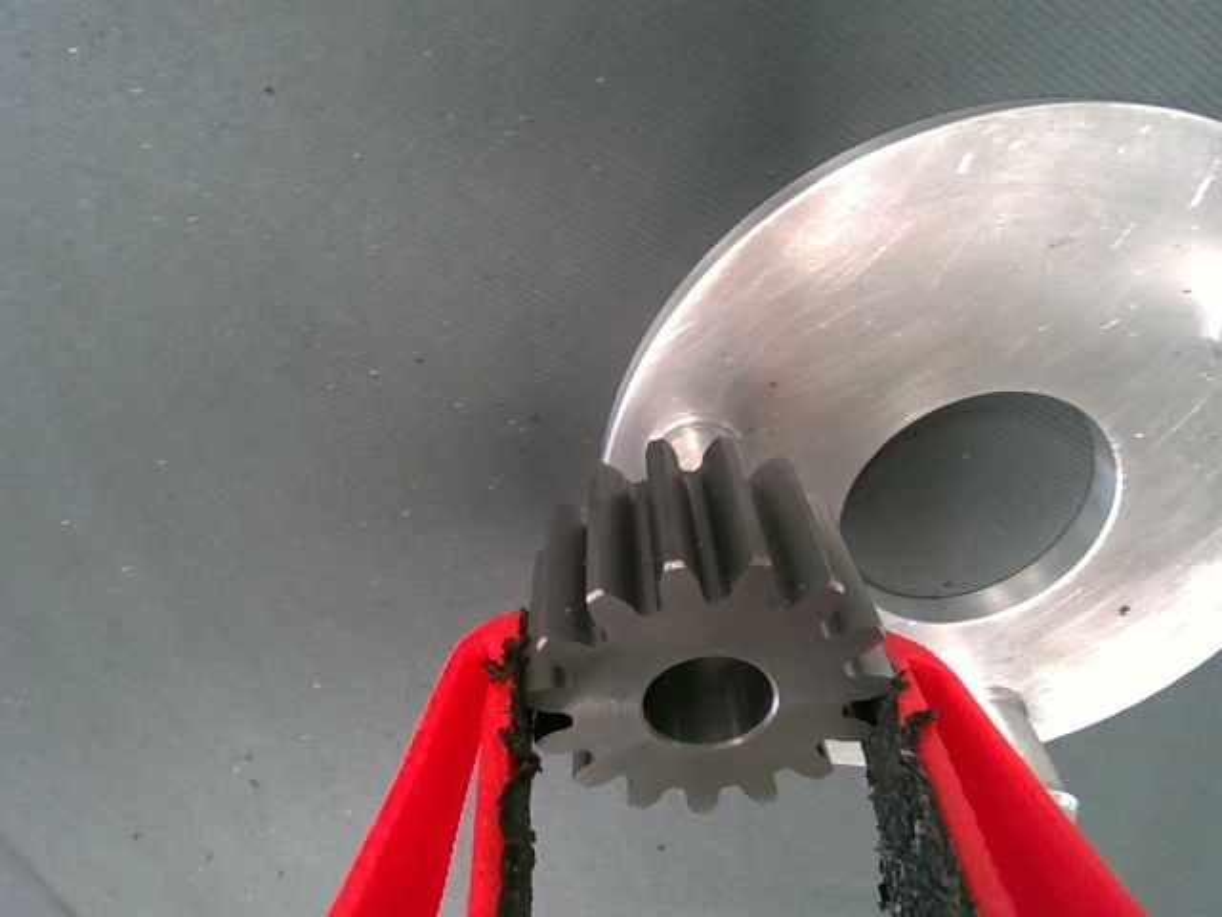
Question: Ignore everything else; how wide is the gear? A rough figure will do.
Answer: Roughly 38 mm.

Question: Estimate how far from the lens the gear is. A rough figure will do.
Answer: Roughly 79 mm from the viewpoint.

